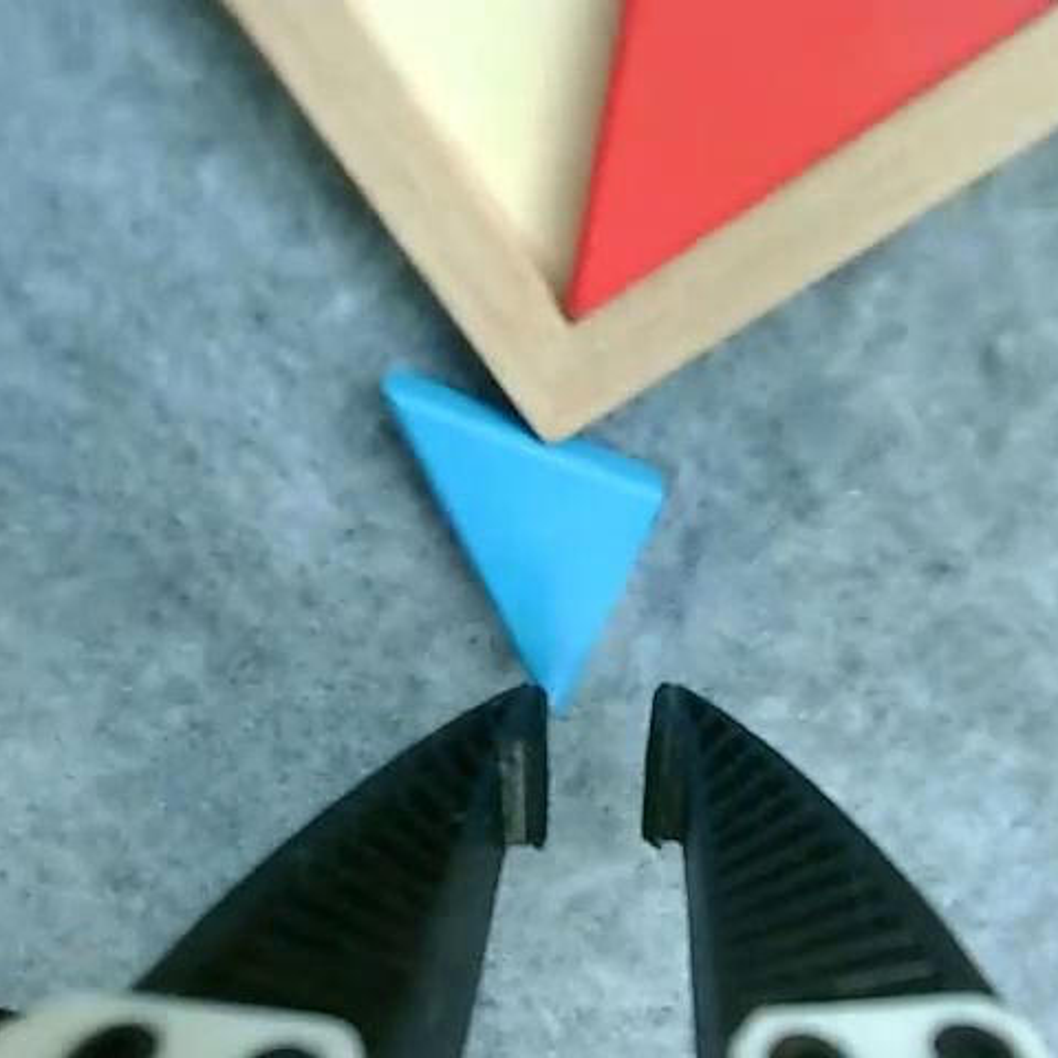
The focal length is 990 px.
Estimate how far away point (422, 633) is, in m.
0.133
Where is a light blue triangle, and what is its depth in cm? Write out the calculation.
Pixel: (536, 514)
Endpoints: (464, 547), (629, 459)
Size in the image = √((629 − 464)² + (547 − 459)²) = 187 px
Real size ≈ 2.2 cm
Depth = focal length × real size ÷ size in the image = 990 × 2.2 ÷ 187 = 11.6 cm
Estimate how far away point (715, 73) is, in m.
0.094
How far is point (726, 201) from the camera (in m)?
0.100
